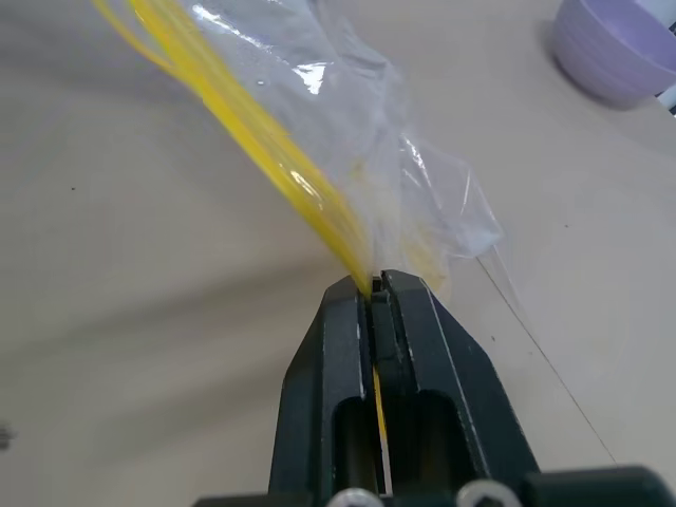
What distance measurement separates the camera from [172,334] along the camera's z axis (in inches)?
5.61

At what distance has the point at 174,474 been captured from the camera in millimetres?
122

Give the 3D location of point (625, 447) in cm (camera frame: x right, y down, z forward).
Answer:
(13.7, 9.1, 19.4)

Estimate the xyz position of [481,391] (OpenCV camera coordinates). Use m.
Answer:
(0.022, 0.020, 0.061)

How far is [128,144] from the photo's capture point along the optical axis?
6.64 inches

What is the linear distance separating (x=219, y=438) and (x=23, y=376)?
6.0 cm

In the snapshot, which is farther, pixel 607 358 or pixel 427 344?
pixel 607 358

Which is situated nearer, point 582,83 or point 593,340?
point 593,340

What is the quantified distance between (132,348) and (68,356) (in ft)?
0.06

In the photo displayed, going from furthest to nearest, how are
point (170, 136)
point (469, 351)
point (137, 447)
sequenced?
point (170, 136), point (137, 447), point (469, 351)

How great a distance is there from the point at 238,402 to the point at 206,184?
0.09 m

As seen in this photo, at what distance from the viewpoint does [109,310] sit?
5.44 inches

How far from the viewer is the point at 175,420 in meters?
0.13

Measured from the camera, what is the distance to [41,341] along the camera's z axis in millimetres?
126

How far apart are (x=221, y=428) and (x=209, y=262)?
60 mm

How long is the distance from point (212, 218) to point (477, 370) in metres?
0.13

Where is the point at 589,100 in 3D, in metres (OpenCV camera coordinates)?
(0.224, -0.134, 0.361)

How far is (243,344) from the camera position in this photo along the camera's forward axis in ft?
0.49

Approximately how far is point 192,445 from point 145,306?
0.160 ft

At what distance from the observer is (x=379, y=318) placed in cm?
7.6

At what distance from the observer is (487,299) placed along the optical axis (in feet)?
0.66

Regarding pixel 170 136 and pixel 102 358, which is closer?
pixel 102 358

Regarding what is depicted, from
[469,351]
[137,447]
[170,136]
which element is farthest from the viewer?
[170,136]
